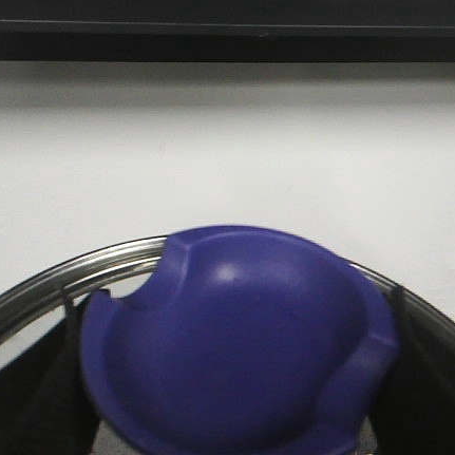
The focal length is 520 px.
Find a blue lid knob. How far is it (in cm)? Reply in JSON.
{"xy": [253, 346], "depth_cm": 10.8}
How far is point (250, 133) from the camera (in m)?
0.40
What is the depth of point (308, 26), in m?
0.30
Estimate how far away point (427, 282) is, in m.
0.48
